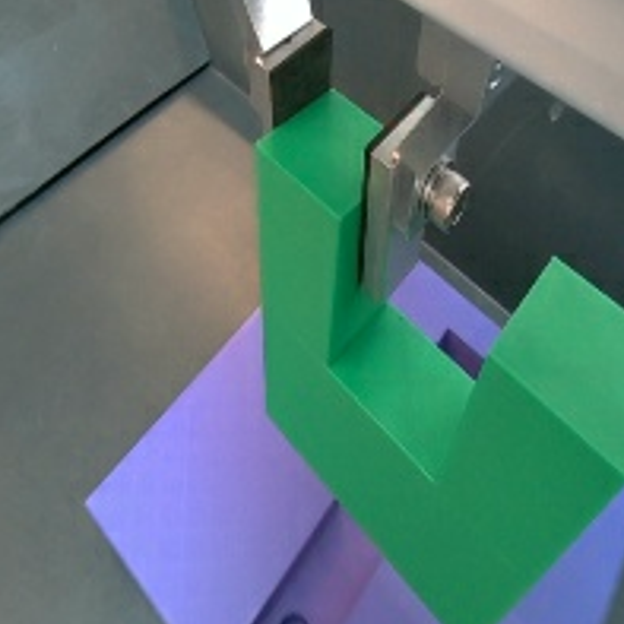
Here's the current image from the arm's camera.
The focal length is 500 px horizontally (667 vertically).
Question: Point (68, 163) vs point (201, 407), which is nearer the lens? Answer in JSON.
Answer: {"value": "point (201, 407)"}

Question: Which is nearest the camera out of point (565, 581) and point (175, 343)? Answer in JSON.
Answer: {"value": "point (565, 581)"}

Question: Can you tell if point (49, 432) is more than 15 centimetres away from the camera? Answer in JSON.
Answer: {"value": true}

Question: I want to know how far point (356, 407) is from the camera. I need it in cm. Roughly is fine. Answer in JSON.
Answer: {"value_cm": 15}

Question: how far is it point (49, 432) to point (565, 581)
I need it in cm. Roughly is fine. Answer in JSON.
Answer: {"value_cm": 32}

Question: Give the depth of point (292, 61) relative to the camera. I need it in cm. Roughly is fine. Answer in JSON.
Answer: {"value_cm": 13}

